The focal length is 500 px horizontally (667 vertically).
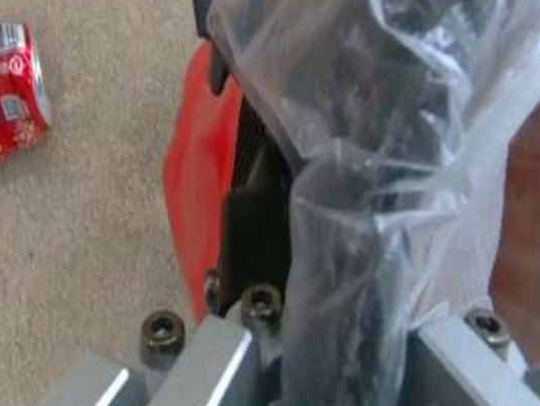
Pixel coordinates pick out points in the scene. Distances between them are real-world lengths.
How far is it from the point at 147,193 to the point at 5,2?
144 millimetres

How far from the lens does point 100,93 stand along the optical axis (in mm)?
367

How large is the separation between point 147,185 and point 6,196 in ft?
0.328

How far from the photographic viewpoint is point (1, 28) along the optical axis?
0.298 metres

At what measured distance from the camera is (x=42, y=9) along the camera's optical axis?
34.9 centimetres

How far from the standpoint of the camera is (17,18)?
0.342 m

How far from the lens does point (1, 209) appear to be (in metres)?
0.337

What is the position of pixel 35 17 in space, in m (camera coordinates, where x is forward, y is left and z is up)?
(0.347, 0.171, 0.101)

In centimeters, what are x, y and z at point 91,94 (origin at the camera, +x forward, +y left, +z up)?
(36.4, 13.5, 6.1)

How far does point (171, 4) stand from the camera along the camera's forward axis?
39.1 centimetres

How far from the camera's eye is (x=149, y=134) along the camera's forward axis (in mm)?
383

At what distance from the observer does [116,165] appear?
0.372 metres

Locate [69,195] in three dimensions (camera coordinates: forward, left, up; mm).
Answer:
(357, 147, 4)

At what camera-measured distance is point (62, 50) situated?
0.355 metres

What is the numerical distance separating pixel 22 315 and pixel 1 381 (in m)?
0.036
